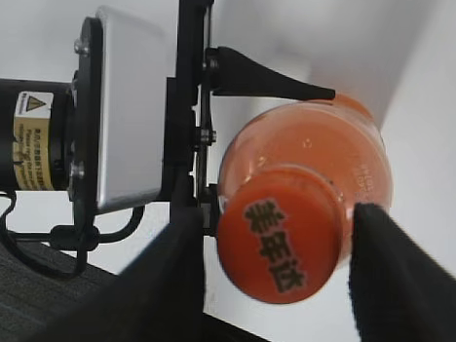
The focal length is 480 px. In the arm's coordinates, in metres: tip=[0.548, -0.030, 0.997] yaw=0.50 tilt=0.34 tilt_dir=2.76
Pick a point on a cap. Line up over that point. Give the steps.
Cap: pixel (279, 247)
Going straight down, the gripper lands at: (278, 243)
Error right in the picture ~ 0.003 m
Error up in the picture ~ 0.004 m
Picture right, in the arm's axes = (cos(yaw), sin(yaw)) = (cos(0.50), sin(0.50)) = (0.878, 0.479)
Picture up, in the arm's axes = (-sin(yaw), cos(yaw)) = (-0.479, 0.878)
Move = error right * picture right + error up * picture up = 0.003 * (0.878, 0.479) + 0.004 * (-0.479, 0.878) = (0.001, 0.005) m
Goal = tip + move = (0.548, -0.030) + (0.001, 0.005) = (0.549, -0.025) m
Distance to move = sqrt(0.001**2 + 0.005**2) = 0.005 m
Lined up to begin with (within 0.02 m)? 0.005 < 0.02, so yes
